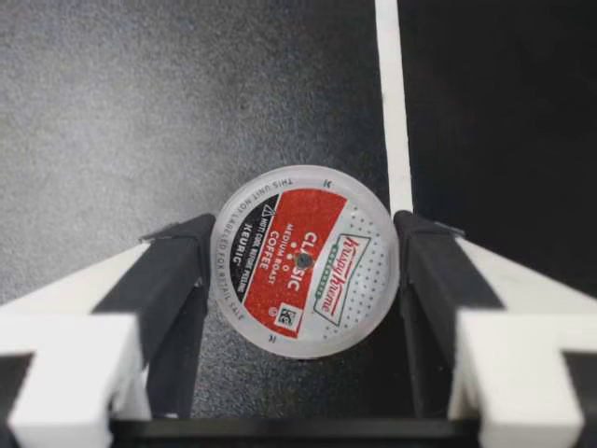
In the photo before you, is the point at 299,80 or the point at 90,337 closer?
the point at 90,337

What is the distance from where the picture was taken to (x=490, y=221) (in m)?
0.23

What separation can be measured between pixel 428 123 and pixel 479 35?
42 mm

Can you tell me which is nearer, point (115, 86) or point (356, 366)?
point (356, 366)

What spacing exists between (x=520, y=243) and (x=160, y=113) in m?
0.16

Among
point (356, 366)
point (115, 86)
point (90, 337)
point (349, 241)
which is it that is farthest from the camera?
point (115, 86)

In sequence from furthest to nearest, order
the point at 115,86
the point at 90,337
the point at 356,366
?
the point at 115,86, the point at 356,366, the point at 90,337

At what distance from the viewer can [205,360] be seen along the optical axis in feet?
0.79

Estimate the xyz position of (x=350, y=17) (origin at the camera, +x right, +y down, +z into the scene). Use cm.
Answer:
(2.3, -9.0, 24.9)

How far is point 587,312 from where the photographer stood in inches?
2.73

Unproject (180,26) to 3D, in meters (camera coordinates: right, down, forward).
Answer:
(-0.050, -0.090, 0.259)

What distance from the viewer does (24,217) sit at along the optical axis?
260mm

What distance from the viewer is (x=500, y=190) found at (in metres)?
0.23

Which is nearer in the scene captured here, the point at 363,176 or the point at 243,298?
the point at 243,298

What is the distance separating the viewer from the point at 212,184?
25.0 cm

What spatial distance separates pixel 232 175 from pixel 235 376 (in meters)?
0.08

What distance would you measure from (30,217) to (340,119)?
14.1cm

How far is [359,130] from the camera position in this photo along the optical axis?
0.799 feet

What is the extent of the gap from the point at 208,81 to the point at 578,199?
15.8 cm

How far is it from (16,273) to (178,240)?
0.18m

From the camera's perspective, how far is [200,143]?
0.25 meters

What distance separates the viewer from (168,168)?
0.831 feet

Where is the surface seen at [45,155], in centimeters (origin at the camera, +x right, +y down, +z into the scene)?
(-11.0, -3.4, 26.1)
